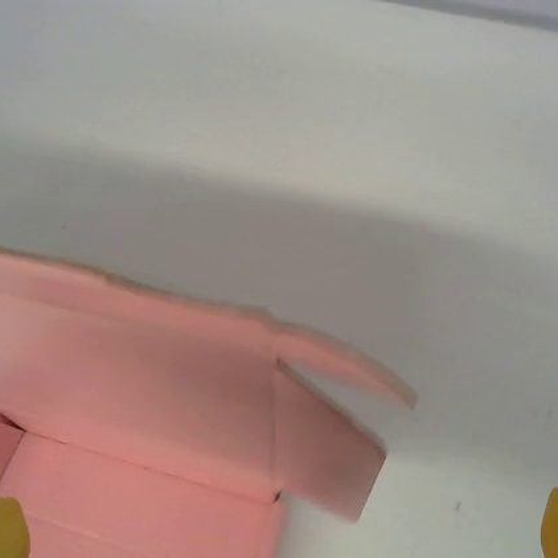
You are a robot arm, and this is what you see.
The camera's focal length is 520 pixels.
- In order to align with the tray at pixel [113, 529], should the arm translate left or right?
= left
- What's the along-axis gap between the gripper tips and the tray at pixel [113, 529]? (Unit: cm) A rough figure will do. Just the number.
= 11
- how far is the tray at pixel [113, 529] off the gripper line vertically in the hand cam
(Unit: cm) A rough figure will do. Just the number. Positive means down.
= +13
